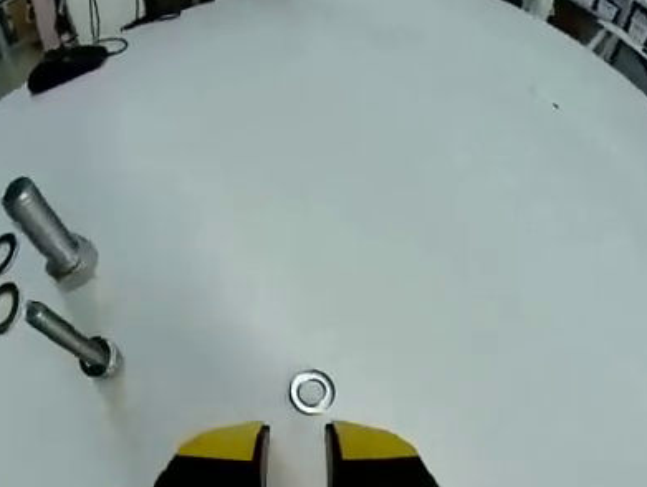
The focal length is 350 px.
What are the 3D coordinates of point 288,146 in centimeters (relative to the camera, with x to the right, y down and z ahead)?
(-2.2, -6.5, 22.8)

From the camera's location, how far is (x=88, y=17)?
1.25 m

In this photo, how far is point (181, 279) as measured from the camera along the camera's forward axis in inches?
6.51

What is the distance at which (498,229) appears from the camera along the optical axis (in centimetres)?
20.1

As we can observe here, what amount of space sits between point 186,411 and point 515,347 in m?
0.16

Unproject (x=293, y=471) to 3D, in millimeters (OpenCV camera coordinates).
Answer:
(-10, 91, 118)

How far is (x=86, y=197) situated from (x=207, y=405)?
163 millimetres

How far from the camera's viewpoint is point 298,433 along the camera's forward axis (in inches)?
5.04

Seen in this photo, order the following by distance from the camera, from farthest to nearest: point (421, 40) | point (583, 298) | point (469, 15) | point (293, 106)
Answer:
1. point (469, 15)
2. point (421, 40)
3. point (293, 106)
4. point (583, 298)

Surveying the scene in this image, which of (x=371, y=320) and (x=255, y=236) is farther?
(x=255, y=236)

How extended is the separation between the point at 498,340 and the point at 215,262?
5.94 inches

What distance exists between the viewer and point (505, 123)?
278 mm

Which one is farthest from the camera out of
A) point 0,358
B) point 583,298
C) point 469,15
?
point 469,15

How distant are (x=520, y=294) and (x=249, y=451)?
6.43 inches

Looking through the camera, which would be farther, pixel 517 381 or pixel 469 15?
pixel 469 15

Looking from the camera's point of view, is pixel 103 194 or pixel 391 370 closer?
pixel 391 370

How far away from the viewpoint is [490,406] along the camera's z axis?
0.14 meters

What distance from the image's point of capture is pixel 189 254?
0.17 m

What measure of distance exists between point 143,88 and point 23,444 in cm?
30.6

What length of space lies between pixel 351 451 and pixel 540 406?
11.5 centimetres

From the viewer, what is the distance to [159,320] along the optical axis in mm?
151

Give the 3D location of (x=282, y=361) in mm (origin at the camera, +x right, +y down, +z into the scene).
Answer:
(-17, 51, 146)

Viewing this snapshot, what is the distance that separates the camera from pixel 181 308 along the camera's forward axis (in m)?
0.16
